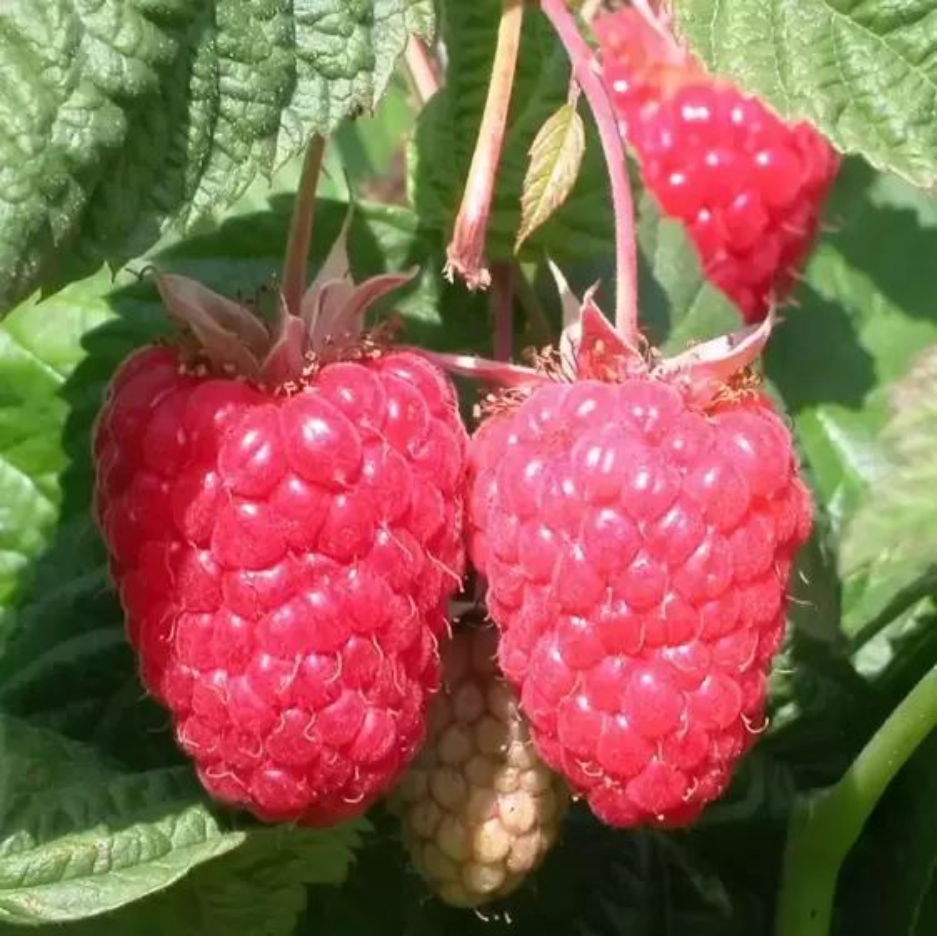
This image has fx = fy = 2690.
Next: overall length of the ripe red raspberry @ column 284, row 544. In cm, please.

4.2 centimeters end to end.

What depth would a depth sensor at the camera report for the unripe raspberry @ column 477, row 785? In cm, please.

Around 19.5 centimeters.

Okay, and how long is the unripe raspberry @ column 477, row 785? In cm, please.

That's around 2.0 centimeters.

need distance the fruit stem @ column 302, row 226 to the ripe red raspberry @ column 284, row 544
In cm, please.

Roughly 2.3 centimeters in a straight line.

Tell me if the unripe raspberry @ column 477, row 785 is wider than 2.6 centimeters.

No.

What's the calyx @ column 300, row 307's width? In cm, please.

Best guess: 1.6 centimeters.

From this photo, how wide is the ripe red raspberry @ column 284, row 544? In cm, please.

About 2.3 centimeters across.

